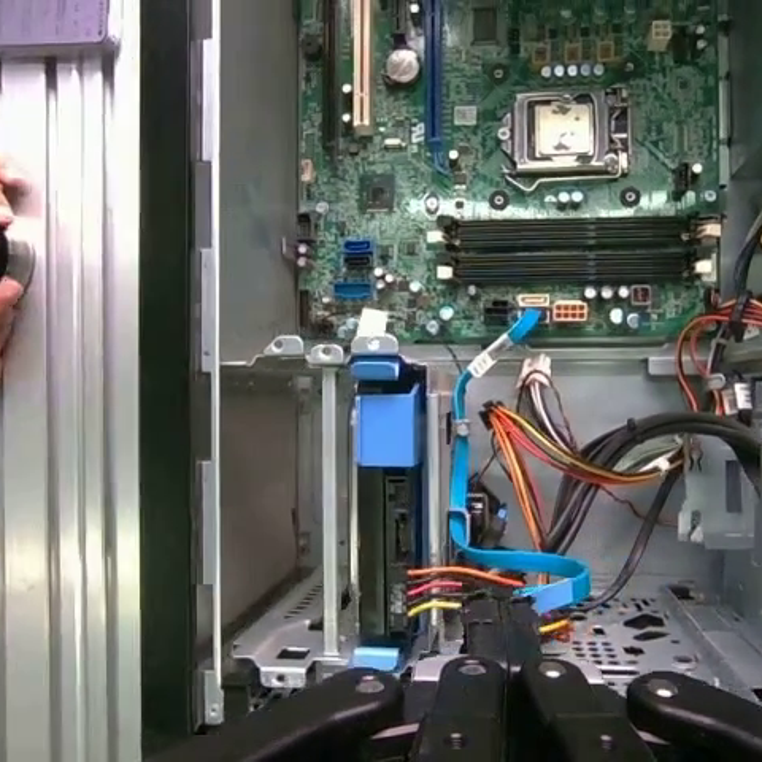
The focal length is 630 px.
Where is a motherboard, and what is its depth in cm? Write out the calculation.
Pixel: (510, 154)
Endpoints: (300, 171), (719, 171)
Apparent size = 719 - 300 = 419 px
Actual size ~ 24.6 cm
Depth = focal length * actual size / apparent size = 630 * 24.6 / 419 = 37.0 cm
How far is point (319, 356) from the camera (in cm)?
23.3
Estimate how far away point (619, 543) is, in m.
0.375
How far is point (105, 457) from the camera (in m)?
0.411
